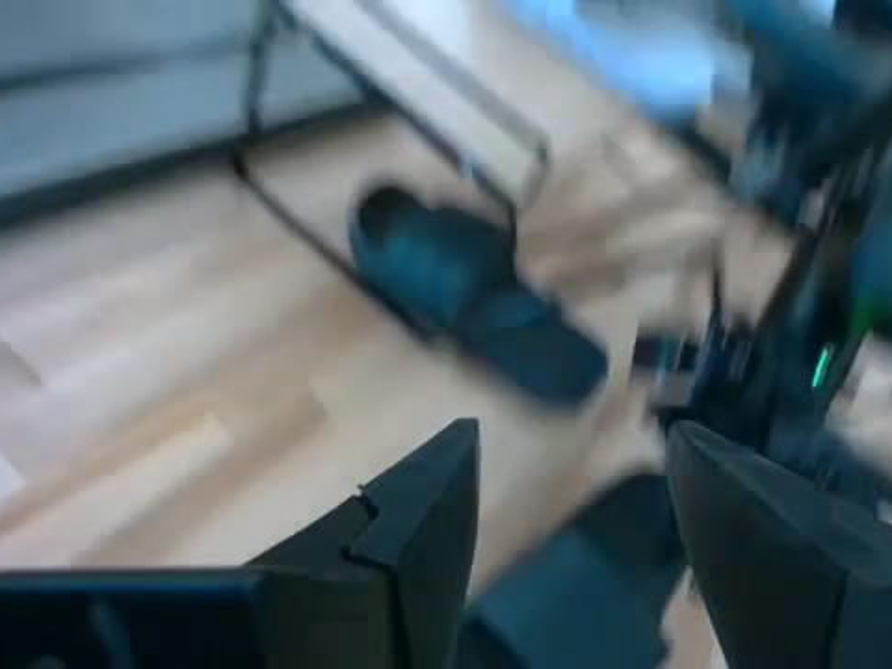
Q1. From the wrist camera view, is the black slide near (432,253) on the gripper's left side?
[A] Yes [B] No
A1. [A]

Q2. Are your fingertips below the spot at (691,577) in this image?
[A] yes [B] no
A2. [B]

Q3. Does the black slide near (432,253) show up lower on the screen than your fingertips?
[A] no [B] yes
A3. [A]

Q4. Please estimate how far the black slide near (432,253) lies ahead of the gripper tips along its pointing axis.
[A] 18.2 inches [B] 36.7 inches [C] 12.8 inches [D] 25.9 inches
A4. [C]

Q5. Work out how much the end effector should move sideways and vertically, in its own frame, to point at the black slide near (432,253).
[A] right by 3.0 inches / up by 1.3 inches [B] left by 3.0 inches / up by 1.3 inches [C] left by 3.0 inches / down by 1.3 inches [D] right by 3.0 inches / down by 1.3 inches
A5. [C]

